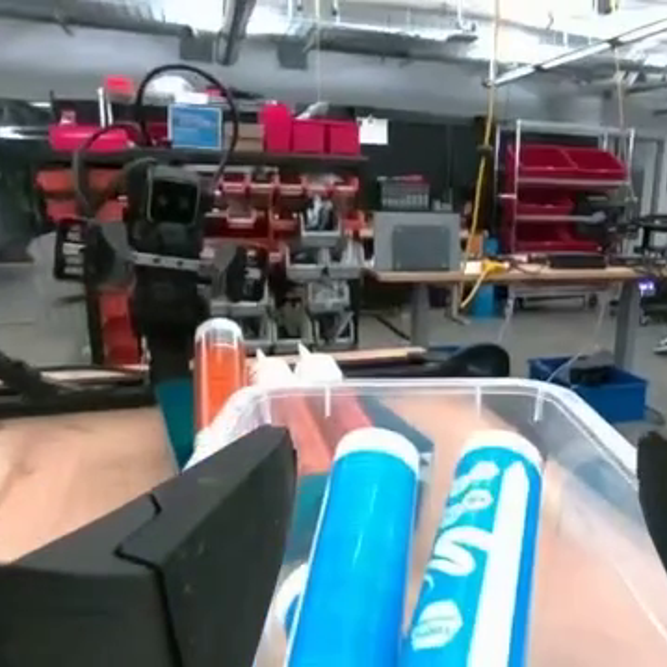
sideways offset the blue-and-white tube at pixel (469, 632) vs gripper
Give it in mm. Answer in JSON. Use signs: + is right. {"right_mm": 12}
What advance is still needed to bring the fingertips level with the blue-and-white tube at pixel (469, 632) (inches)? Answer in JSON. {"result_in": 2.8}
